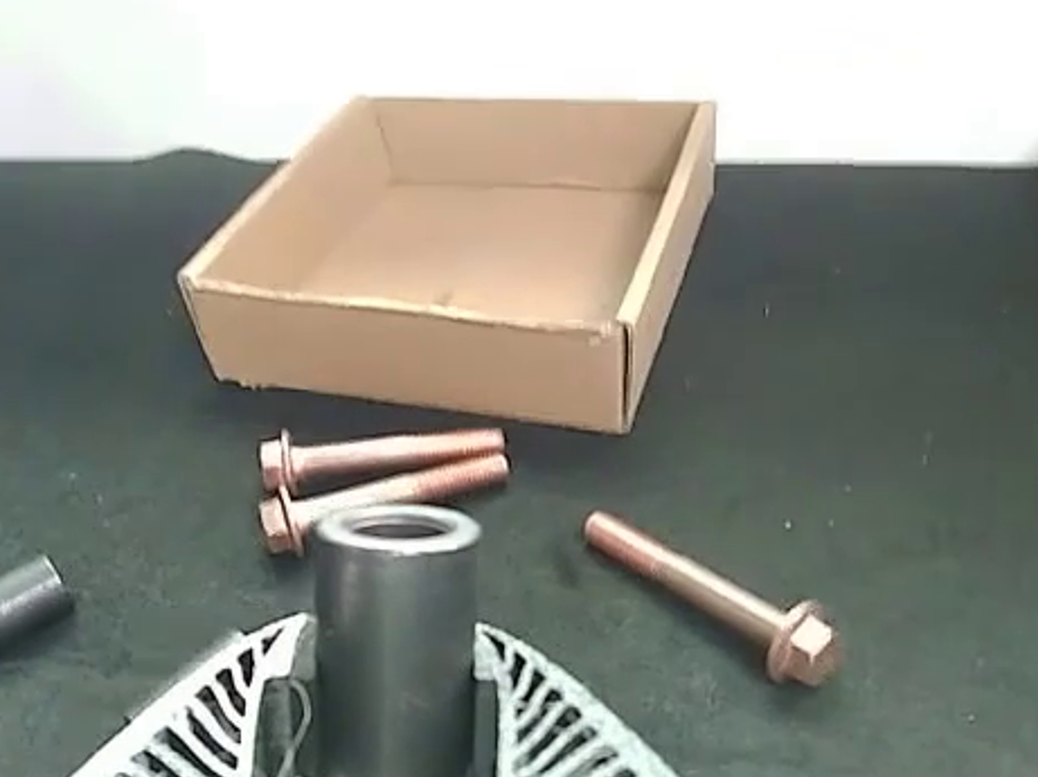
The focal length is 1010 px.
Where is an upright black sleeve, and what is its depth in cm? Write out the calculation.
Pixel: (395, 670)
Endpoints: (318, 674), (473, 674)
Span in the image = 473 - 318 = 155 px
Actual span ≈ 1.9 cm
Depth = focal length × actual span / span in the image = 1010 × 1.9 / 155 = 12.4 cm
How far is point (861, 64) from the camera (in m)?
0.408
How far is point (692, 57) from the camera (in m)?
0.423
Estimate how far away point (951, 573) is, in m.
0.263
